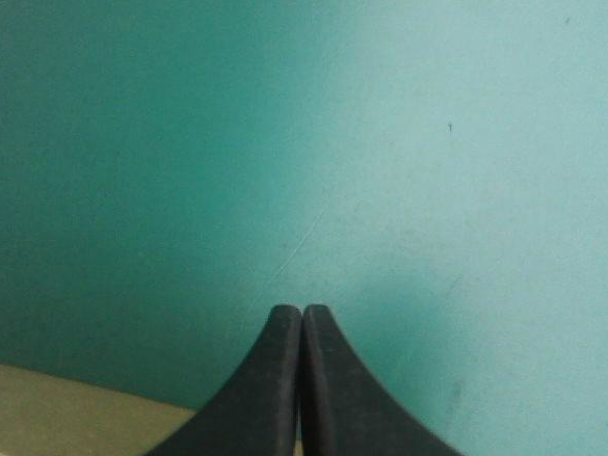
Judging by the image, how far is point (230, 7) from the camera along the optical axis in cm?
32.6

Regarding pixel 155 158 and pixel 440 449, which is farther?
pixel 155 158

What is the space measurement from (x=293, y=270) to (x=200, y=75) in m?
0.14

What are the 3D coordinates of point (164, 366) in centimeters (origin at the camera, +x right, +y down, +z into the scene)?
(-8.1, 8.0, 30.3)

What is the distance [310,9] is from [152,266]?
186 mm

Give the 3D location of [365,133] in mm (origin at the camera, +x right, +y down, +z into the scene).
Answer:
(36, -56, 302)

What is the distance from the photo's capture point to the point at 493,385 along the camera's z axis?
27.4 cm

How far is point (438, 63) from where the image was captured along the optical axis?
299 millimetres

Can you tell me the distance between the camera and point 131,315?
31.0 cm

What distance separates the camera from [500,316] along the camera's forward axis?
0.28m

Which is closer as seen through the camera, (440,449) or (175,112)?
(440,449)

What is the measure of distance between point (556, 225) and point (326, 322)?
21.4 cm

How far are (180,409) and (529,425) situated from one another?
7.28 inches

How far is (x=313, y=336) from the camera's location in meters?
0.10

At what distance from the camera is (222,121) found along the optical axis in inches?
12.46

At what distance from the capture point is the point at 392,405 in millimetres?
80

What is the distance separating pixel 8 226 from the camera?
1.077 feet

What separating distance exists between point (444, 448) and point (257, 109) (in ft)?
0.89

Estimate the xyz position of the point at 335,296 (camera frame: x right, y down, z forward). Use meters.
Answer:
(0.018, 0.039, 0.294)

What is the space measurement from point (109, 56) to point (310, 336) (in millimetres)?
298

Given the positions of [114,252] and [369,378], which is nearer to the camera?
[369,378]
